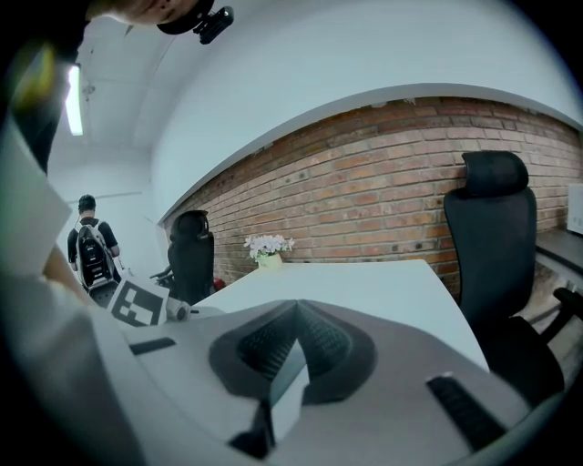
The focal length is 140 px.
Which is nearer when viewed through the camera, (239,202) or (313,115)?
(313,115)

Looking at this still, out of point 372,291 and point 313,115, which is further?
point 313,115

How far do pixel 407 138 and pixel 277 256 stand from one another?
832 millimetres

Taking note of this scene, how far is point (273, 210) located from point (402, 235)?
676 mm

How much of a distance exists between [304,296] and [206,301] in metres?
0.391

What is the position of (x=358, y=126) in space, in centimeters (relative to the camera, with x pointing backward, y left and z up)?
(-50.4, -28.5, 48.2)

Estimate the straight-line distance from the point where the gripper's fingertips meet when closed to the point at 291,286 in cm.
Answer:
42.8

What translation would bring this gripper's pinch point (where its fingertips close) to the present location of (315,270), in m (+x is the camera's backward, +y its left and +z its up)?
(-0.496, -0.096, -0.125)

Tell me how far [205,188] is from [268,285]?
3.678 feet

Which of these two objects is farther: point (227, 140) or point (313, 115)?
point (227, 140)

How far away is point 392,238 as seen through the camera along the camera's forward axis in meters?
0.539

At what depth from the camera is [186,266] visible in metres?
0.620

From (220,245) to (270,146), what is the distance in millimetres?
913

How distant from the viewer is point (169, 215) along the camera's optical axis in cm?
176.6

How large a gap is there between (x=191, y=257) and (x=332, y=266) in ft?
2.509

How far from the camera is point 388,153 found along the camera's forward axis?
47.7cm

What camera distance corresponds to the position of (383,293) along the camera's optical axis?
339 mm

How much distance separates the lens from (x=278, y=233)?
81.5cm

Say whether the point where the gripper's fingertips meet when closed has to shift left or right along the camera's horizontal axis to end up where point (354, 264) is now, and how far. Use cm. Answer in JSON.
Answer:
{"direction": "right", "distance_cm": 26.9}

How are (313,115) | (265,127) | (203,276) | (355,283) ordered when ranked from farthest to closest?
(203,276)
(265,127)
(313,115)
(355,283)

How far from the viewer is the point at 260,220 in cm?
86.1

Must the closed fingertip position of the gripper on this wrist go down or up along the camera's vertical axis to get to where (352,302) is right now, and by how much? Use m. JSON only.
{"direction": "down", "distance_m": 0.147}

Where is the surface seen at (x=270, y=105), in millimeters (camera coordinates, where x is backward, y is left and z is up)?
(-530, 128, 625)

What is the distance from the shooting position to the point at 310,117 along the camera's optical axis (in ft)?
1.667

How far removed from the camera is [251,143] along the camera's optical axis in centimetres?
63.6

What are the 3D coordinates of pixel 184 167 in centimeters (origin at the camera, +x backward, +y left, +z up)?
(-102.6, 106.3, 61.5)

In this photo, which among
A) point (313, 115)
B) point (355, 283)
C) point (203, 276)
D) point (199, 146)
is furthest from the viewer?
point (199, 146)
